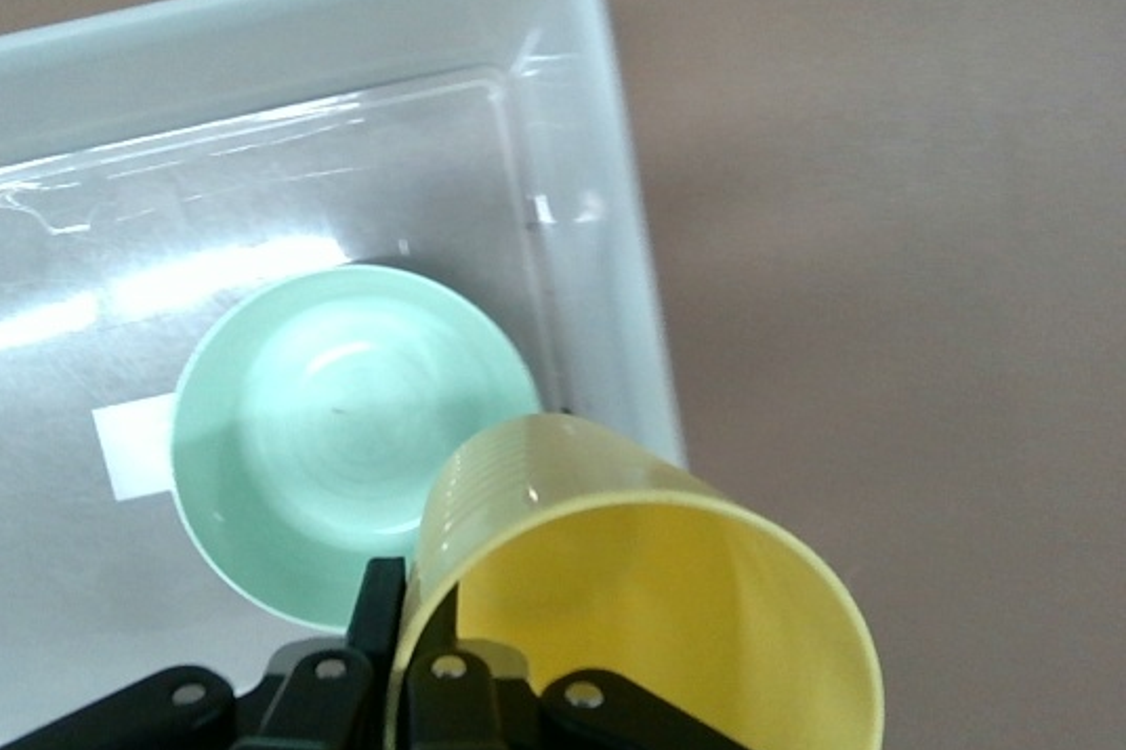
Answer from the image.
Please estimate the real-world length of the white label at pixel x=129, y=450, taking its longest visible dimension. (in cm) Roughly 3.6 centimetres.
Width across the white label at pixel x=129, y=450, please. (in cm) Around 2.5 centimetres, I'd say.
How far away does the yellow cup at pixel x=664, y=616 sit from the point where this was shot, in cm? Somewhere near 18.5 centimetres.
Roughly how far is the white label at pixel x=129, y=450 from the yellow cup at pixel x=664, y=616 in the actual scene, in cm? That's roughly 20.8 centimetres.
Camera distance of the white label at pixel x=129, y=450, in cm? 30.3 centimetres from the camera.
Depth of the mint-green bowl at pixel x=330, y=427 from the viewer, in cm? Maybe 30.4 centimetres.
